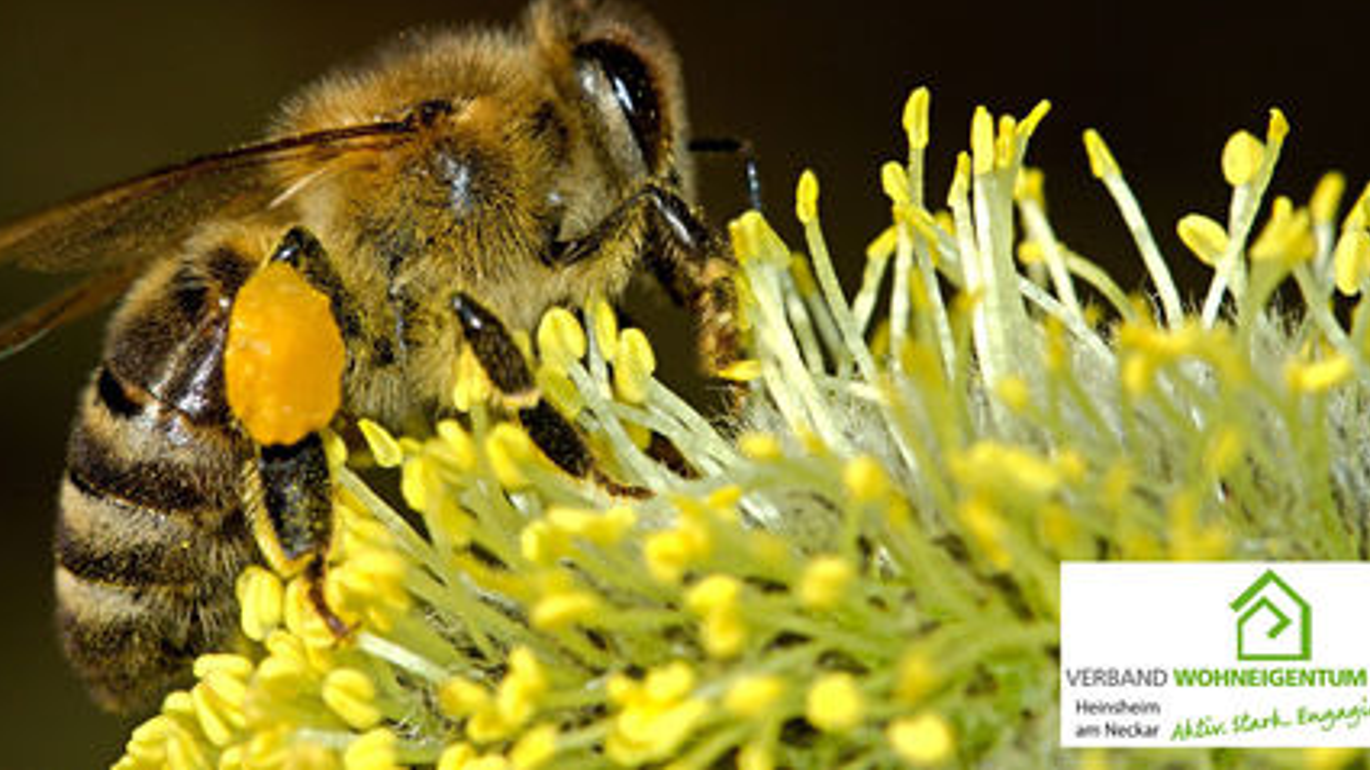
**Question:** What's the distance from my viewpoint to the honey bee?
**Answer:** approximately 51 mm

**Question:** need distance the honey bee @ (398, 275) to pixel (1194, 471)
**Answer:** approximately 12 mm

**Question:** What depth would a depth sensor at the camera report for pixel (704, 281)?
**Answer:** approximately 52 mm

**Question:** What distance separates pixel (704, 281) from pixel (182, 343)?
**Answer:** approximately 8 mm

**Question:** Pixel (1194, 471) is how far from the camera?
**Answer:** approximately 46 mm

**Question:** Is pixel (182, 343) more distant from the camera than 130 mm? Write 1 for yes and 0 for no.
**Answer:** 0

